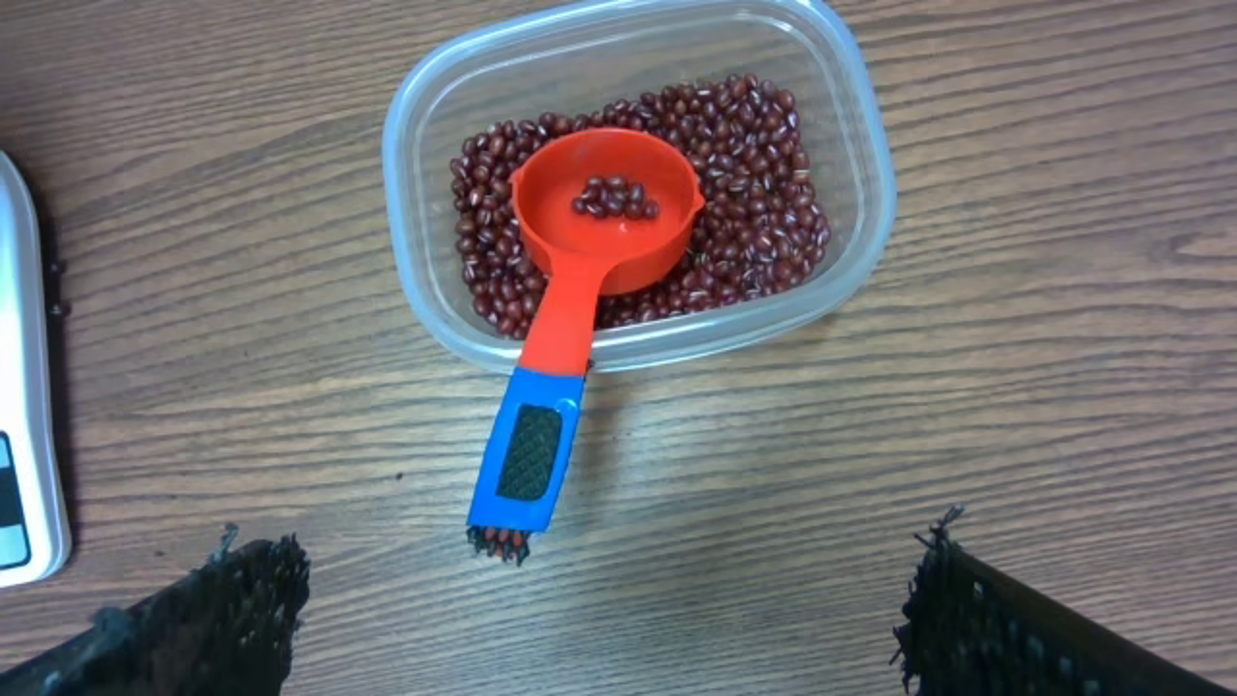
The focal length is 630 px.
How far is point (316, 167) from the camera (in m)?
0.283
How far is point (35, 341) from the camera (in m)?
0.264
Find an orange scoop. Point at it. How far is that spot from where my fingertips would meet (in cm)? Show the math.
Where the fingertips would meet: at (612, 575), depth: about 9.5 cm
Orange scoop: at (629, 260), depth: about 20.0 cm
Forward = object depth - fingertip depth = 20.0 - 9.5 = 10.5 cm
Right of the fingertips: about 0.5 cm
Down from the fingertips: about -6.2 cm
Straight-line distance = sqrt(forward^2 + right^2 + down^2) = sqrt(10.5^2 + 0.5^2 + (-6.2)^2) = 12.2 cm
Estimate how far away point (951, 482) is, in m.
0.248
